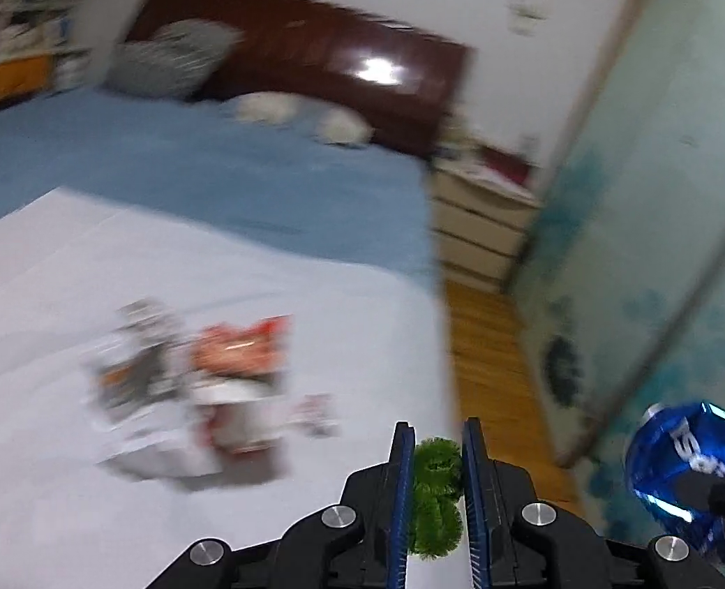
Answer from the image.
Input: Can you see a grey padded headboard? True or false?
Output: false
